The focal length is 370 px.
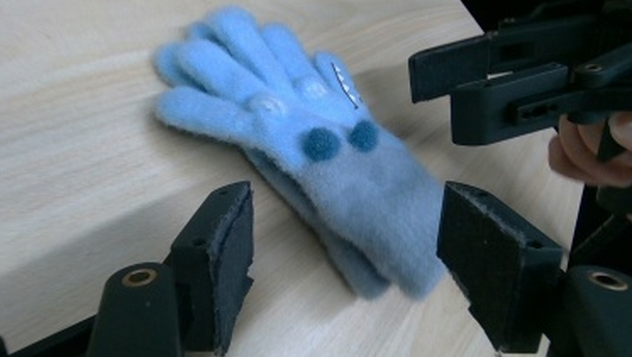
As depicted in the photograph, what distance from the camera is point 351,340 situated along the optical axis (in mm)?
134

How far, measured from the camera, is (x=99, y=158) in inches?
4.39

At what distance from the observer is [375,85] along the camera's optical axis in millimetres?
222

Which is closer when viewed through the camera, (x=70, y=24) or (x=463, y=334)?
(x=70, y=24)

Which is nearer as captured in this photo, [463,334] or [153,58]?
[153,58]

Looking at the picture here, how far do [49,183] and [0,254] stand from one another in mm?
22

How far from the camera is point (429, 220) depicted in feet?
0.401

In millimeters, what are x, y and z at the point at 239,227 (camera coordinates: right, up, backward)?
(-17, -11, -82)

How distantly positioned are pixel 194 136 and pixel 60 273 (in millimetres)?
61

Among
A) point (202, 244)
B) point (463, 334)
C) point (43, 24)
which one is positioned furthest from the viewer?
point (463, 334)

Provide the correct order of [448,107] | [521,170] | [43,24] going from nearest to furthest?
1. [43,24]
2. [448,107]
3. [521,170]

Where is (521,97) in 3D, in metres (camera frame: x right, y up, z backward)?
(0.073, 0.029, -0.131)

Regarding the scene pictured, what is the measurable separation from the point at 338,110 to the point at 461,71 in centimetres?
7.3

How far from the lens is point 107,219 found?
0.345 ft

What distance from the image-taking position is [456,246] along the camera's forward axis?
0.088m

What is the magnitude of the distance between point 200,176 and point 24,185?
0.049m

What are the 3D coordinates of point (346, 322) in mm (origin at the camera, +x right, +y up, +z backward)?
(11, -54, -137)

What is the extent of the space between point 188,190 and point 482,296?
9.3 cm

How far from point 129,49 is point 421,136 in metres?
0.164

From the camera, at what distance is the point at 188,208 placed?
4.75 inches

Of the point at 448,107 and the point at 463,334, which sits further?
the point at 448,107

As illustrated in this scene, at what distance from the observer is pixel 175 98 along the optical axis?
122 mm

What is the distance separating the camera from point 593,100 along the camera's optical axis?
0.424 ft
